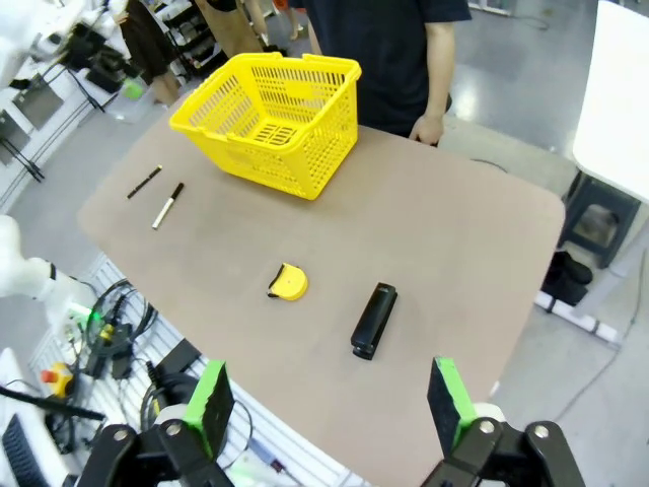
From the viewpoint of this photo, point x=310, y=363 is 571 mm away.
The actual distance between point x=359, y=456 and point x=264, y=302 is close to 311 mm.
For point x=565, y=55 versus point x=359, y=456, the deeper object is point x=565, y=55.
Measured point to point, point x=237, y=280 and point x=310, y=363 are 223 mm apart.
As far as I can tell, point x=561, y=102 is 1892 mm from the camera.
The depth of point x=62, y=286 is 839 mm.
From point x=565, y=55 to point x=62, y=286 it is 3297 mm.
Relative to the camera, point x=264, y=302 sits at a depth of 649 mm.
